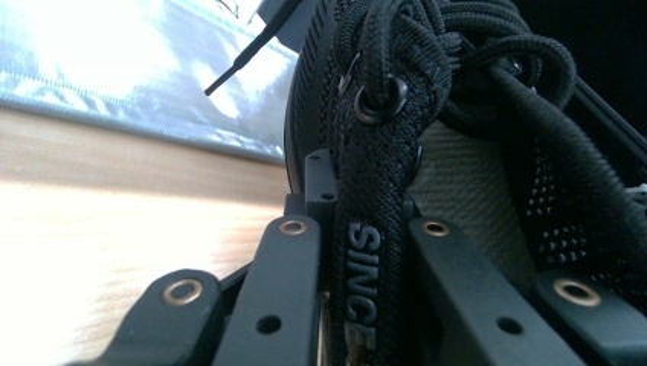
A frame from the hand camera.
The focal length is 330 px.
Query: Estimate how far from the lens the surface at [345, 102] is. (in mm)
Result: 92
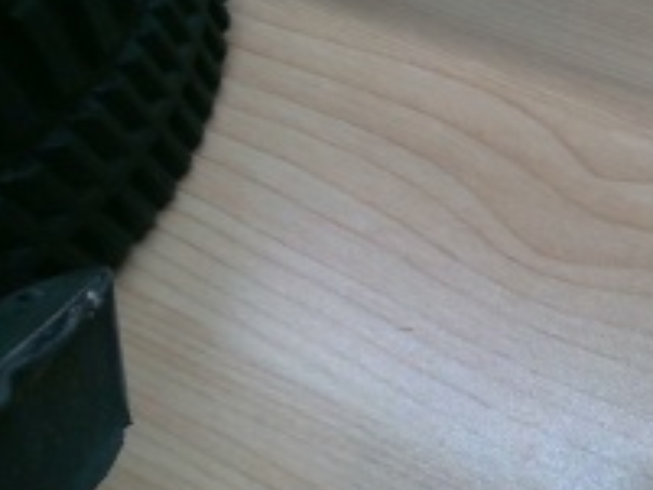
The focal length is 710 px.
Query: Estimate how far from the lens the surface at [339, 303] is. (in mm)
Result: 147
